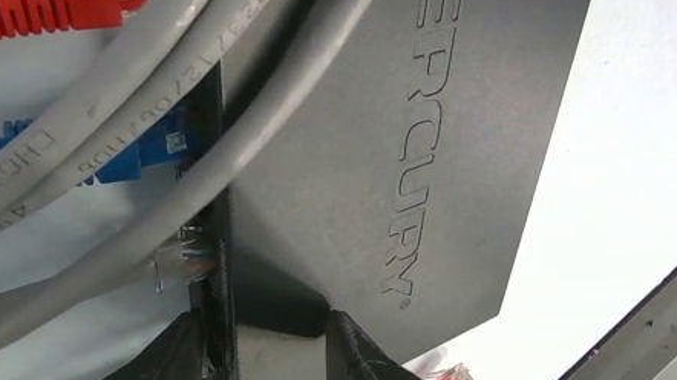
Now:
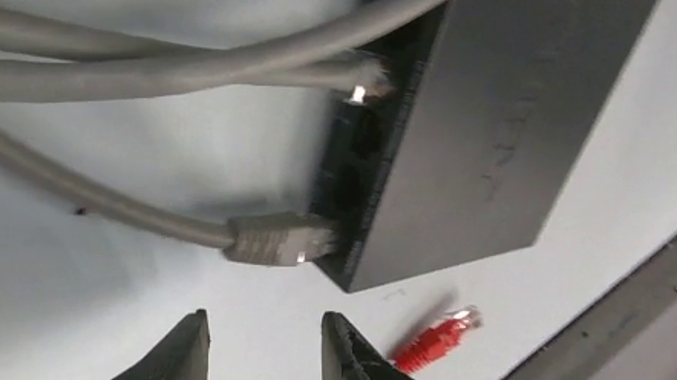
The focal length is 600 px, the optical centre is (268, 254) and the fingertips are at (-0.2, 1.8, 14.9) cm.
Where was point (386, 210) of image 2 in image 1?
[247, 372]
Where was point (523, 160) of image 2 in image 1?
[436, 254]
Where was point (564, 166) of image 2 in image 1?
[508, 231]
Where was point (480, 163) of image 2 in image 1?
[371, 283]
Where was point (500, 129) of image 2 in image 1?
[384, 247]
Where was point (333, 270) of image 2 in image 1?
out of view
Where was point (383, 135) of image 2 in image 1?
[219, 302]
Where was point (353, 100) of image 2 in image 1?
[163, 289]
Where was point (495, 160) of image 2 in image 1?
[393, 272]
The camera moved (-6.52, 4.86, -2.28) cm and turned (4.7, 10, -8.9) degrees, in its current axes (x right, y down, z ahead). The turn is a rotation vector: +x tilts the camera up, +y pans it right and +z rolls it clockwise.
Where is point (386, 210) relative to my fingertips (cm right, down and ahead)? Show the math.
In image 1: (247, 372)
Lens distortion: small
Without the rotation = (247, 372) rotated by (-4.7, -10, 8.9) degrees = (116, 414)
Shift in x = 116 − 386 = -270 px
Pixels from centre = 116 − 268 = -152 px
Depth = (focal length × move right − pixels from centre × move ahead) / shift = (600 × (-6.52) − (-152) × (-2.28)) / (-270) = (-3912 − 346.56) / (-270) = -4258.56 / (-270) = 15.8 cm
Right of the camera = (x − centre x) × depth / focal length = (386 − 268) × 15.8 / 600 = 3.1 cm
Down from the camera = (y − centre y) × depth / focal length = (210 − 254) × 15.8 / 600 = -1.2 cm
Offset = (right, down, depth) − fingertips = (3.1, -1.2, 15.8) − (-0.2, 1.8, 14.9) = (3.3, -3.0, 0.9) cm
Between the fingers? no
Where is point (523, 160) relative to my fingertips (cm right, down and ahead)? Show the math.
In image 1: (436, 254)
Lens distortion: small
Without the rotation = (436, 254) rotated by (-4.7, -10, 8.9) degrees = (322, 320)
Shift in x = 322 − 523 = -201 px
Pixels from centre = 322 − 268 = 54 px
Depth = (focal length × move right − pixels from centre × move ahead) / shift = (600 × (-6.52) − 54 × (-2.28)) / (-201) = (-3912 − (-123.12)) / (-201) = -3788.88 / (-201) = 18.9 cm
Right of the camera = (x − centre x) × depth / focal length = (523 − 268) × 18.9 / 600 = 8.0 cm
Down from the camera = (y − centre y) × depth / focal length = (160 − 254) × 18.9 / 600 = -3.0 cm
Offset = (right, down, depth) − fingertips = (8.0, -3.0, 18.9) − (-0.2, 1.8, 14.9) = (8.2, -4.8, 4.0) cm
Between the fingers? no
